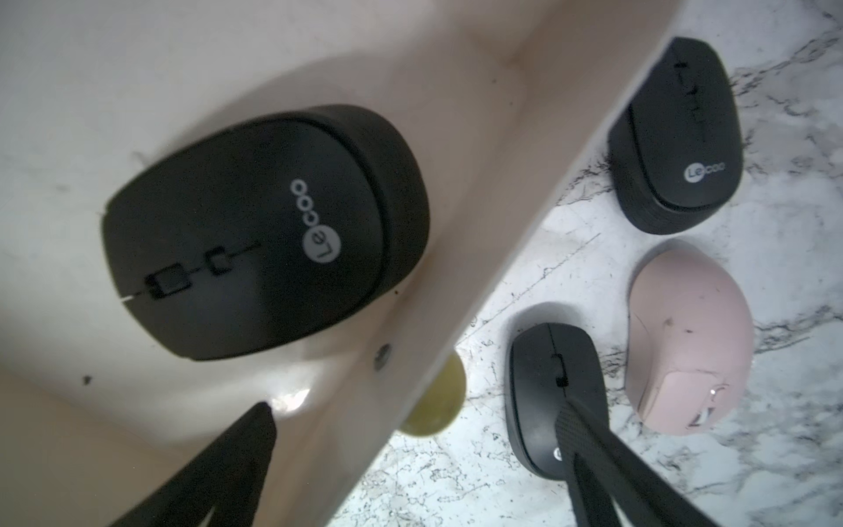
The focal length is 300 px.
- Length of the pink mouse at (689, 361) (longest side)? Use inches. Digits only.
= 4.1
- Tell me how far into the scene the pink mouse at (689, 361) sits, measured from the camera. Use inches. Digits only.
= 6.5
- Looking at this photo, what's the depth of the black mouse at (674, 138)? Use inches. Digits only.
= 6.1
